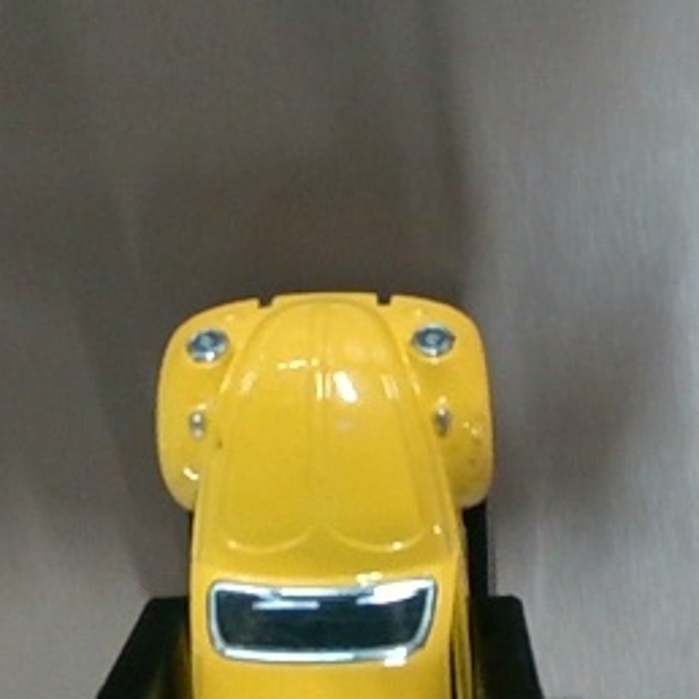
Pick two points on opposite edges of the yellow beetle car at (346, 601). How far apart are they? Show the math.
Physical span ≈ 3.5 cm
Endpoints: (191, 601), (467, 601)
Apparent span = 467 − 191 = 276 px
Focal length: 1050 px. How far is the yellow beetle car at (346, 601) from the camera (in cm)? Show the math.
Distance from the camera = focal length × physical span / apparent span = 1050 × 3.5 / 276 = 13.3 cm
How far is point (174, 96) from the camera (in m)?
0.150
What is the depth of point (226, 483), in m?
0.134
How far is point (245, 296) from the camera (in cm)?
15.5
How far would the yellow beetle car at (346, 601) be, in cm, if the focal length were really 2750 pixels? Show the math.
Distance from the camera = focal length × physical span / apparent span = 2750 × 3.5 / 276 = 34.9 cm
